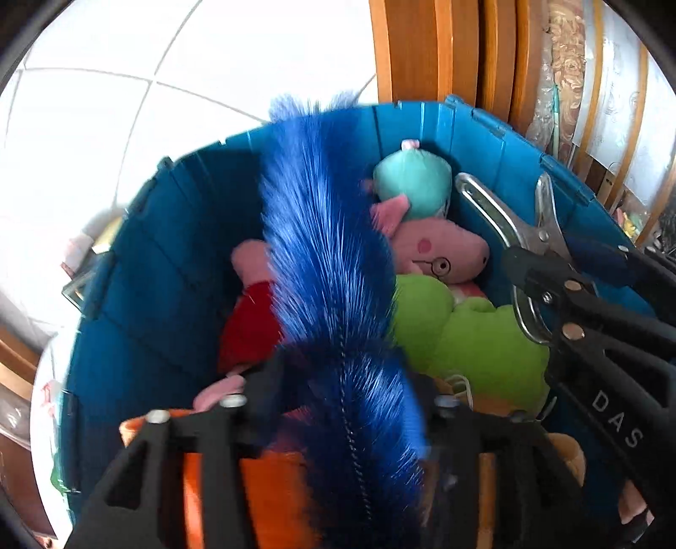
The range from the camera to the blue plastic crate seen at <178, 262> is 222 millimetres.
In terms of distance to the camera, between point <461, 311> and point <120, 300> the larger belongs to point <461, 311>.
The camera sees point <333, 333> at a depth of 113 millimetres.
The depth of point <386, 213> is 311 millimetres.
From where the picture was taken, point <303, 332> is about 115 millimetres away.
